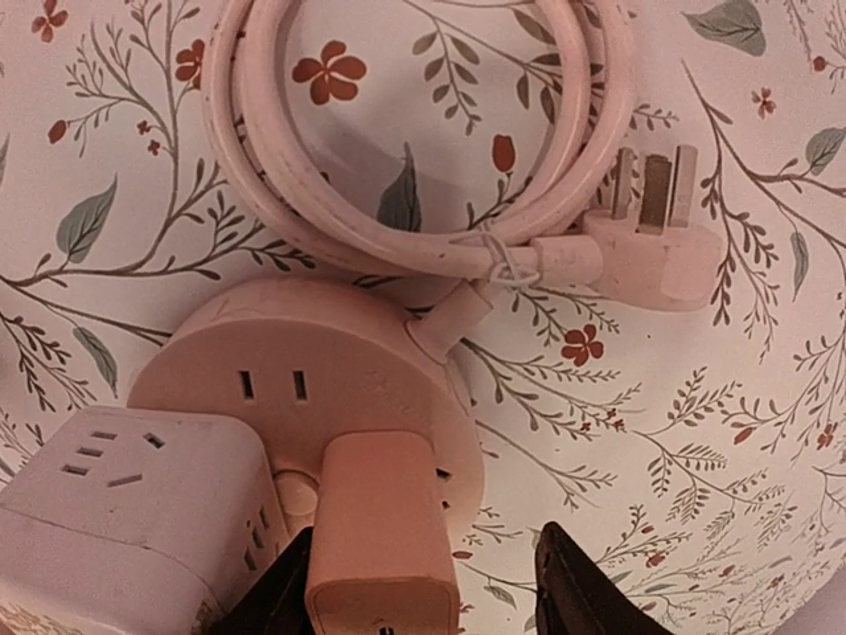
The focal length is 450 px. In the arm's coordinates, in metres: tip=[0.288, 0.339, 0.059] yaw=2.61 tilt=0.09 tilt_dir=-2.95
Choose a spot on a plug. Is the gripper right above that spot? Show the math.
Plug: pixel (662, 258)
Going straight down, the gripper lands at: (424, 494)
Gap right in the image ≈ 0.055 m
Gap up in the image ≈ 0.060 m
Image right, in the arm's axes = (cos(yaw), sin(yaw)) = (cos(2.61), sin(2.61)) = (-0.862, 0.507)
Image up, in the arm's axes = (-sin(yaw), cos(yaw)) = (-0.507, -0.862)
Move = gap right · image right + gap up · image up = 0.055 · (-0.862, 0.507) + 0.060 · (-0.507, -0.862) = (-0.078, -0.024) m
Goal = tip + move = (0.288, 0.339) + (-0.078, -0.024) = (0.210, 0.315) m
Distance to move = √((-0.078)² + (-0.024)²) = 0.082 m
Lined up (within 0.02 m)? 0.082 ≥ 0.02, so no
